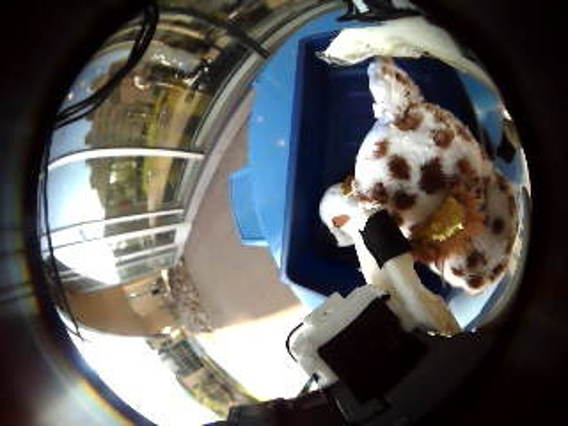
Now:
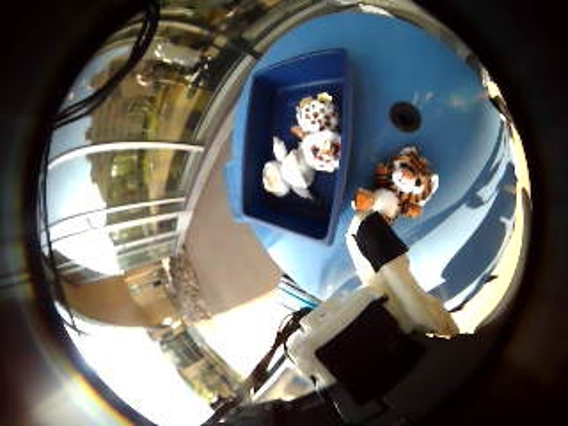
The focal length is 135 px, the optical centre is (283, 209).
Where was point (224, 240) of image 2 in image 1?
[226, 256]
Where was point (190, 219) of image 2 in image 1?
[189, 231]
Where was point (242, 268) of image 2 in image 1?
[246, 287]
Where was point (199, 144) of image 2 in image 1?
[198, 152]
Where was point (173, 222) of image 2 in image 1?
[171, 235]
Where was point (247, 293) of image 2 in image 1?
[252, 312]
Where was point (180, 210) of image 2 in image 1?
[178, 222]
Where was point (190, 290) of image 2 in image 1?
[190, 303]
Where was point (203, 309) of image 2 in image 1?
[203, 322]
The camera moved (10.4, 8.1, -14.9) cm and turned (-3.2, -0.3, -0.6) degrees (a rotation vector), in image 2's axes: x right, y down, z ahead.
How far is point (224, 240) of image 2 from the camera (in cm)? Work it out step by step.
Same point in image 1: (226, 256)
Lens distortion: small
Corrected for the turn = (226, 256) rotated by (3.2, 0.3, 0.6) degrees = (227, 247)
Shift in y = 247 - 240 = 7 px, too small to triangulate
Depth by eye ~ 196.0 cm
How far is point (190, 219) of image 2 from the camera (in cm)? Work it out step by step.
Same point in image 1: (189, 231)
Lens distortion: too large to triangulate
Depth by eye ~ 259.5 cm
